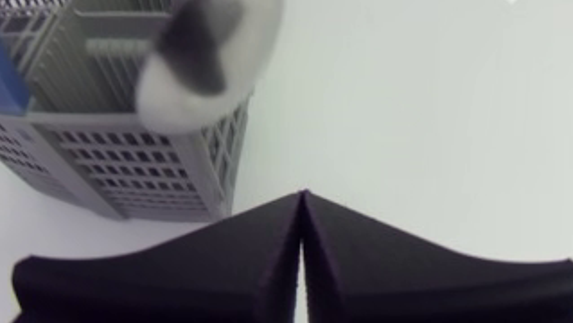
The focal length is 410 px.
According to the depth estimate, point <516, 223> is 23.0 centimetres from the camera.
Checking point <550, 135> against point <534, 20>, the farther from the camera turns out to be point <534, 20>.
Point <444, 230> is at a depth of 23.1 centimetres.
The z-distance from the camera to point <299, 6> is 31.9 centimetres.
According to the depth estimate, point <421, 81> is 28.1 centimetres from the camera.
